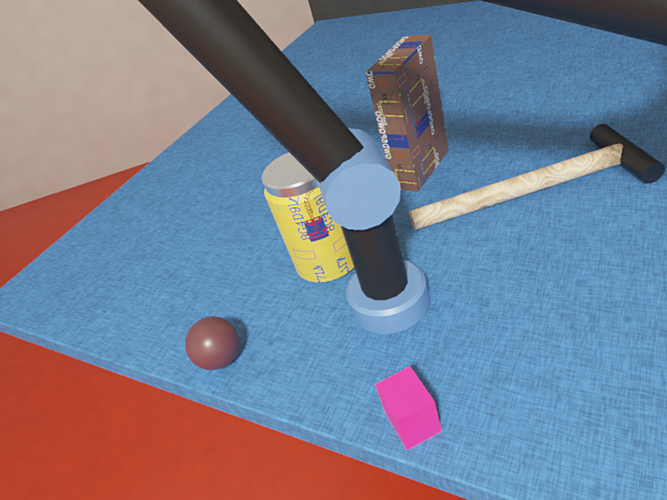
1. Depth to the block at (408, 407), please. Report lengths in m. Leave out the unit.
0.421
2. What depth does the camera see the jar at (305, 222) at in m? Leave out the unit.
0.566
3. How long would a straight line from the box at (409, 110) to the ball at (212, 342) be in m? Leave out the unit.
0.368
